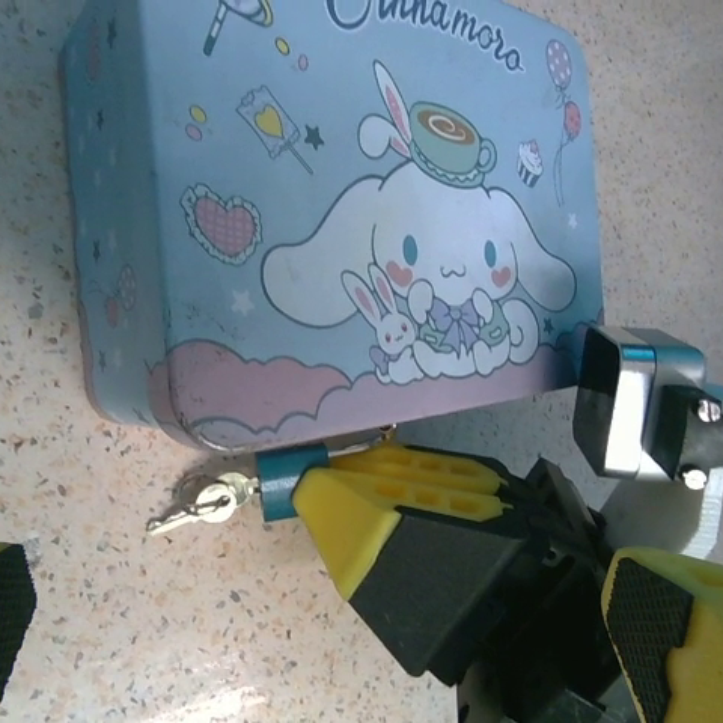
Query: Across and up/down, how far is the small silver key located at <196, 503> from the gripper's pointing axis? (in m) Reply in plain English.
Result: The sideways and vertical offset from the gripper's axis to the small silver key located at <196, 503> is 0.040 m left and 0.063 m down.
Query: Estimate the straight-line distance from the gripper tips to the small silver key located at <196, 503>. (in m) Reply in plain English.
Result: Straight-line range from the fingertips to the small silver key located at <196, 503>: 0.116 m.
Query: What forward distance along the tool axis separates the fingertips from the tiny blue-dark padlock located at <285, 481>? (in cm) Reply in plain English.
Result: Moving straight along its axis, the tool tip reaches the level of the tiny blue-dark padlock located at <285, 481> after 9.2 cm.
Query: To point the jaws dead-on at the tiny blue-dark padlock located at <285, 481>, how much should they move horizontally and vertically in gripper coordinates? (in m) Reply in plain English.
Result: Aligning the claw with the tiny blue-dark padlock located at <285, 481> in the gripper's own frame takes 0.010 m left and 0.055 m down.
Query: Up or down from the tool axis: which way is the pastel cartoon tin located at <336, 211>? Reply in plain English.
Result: In gripper coordinates, pointing straight at the pastel cartoon tin located at <336, 211> requires the gripper to move up.
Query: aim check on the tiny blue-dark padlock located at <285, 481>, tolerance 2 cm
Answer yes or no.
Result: No.
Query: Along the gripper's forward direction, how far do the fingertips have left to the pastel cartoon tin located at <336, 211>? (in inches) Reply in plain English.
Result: Moving straight along its axis, the tool tip reaches the level of the pastel cartoon tin located at <336, 211> after 3.1 in.
